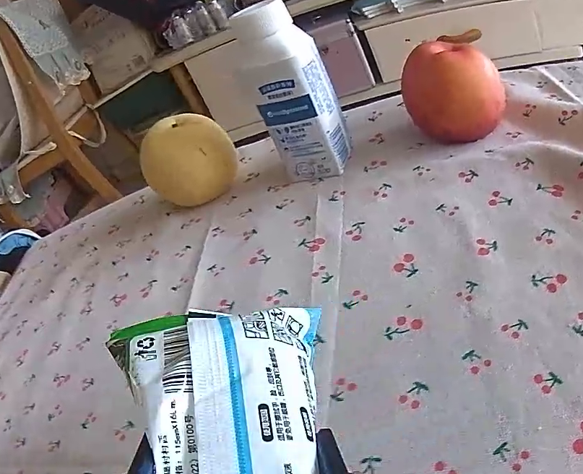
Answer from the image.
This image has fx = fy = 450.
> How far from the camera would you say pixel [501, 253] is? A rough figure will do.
21 cm
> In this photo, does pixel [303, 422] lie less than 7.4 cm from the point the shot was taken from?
no
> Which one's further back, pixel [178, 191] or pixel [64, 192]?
pixel [64, 192]
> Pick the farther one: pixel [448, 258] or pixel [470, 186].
pixel [470, 186]
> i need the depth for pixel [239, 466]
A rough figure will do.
9 cm
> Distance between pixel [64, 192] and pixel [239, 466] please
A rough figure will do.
202 cm
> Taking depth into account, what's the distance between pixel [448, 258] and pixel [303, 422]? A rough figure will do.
15 cm
